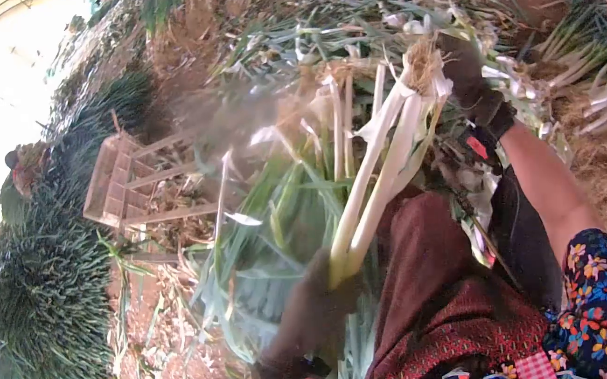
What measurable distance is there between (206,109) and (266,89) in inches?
17.93

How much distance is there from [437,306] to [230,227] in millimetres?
565

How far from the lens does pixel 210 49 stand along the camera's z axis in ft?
5.738

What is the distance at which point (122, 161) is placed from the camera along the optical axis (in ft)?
4.138

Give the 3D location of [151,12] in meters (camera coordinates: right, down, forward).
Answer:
(-1.231, -1.327, 1.686)

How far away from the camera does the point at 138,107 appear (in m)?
1.765

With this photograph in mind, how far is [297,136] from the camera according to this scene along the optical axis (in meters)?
0.758

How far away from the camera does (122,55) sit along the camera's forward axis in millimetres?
2650

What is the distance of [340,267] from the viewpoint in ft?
1.063

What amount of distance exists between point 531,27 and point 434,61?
1.227m

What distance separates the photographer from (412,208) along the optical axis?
54.0 cm

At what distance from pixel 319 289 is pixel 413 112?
24.4 centimetres

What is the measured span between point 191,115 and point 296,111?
3.252 ft

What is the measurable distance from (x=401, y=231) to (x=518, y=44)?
108.9 centimetres

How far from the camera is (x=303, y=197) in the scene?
0.720m

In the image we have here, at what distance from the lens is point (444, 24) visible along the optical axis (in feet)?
2.497

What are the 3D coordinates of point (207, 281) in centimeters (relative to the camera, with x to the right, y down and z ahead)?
(-28.6, 28.2, 79.4)

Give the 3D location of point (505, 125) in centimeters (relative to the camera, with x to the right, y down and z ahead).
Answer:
(26.3, -7.5, 29.9)
